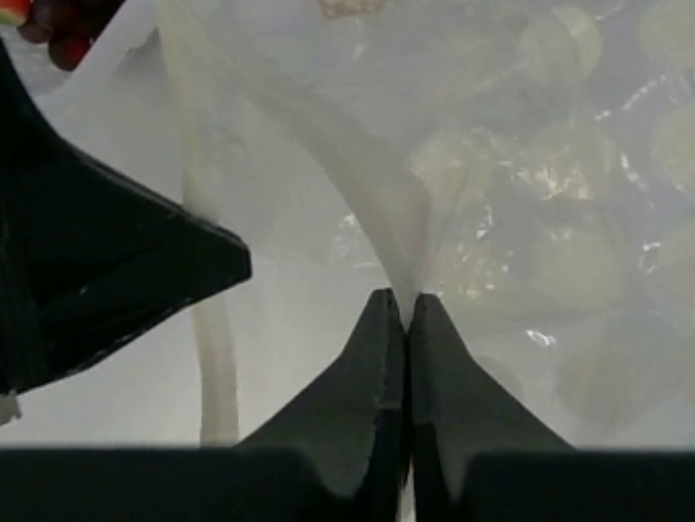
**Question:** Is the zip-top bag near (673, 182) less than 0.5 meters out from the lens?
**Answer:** Yes

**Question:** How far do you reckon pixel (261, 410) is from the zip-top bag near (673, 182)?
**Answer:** 0.248 meters

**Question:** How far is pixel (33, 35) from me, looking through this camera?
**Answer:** 0.400 meters

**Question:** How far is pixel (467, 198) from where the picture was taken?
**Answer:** 0.416 meters

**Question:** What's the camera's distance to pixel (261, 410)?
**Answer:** 0.436 meters

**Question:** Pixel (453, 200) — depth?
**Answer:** 0.417 meters

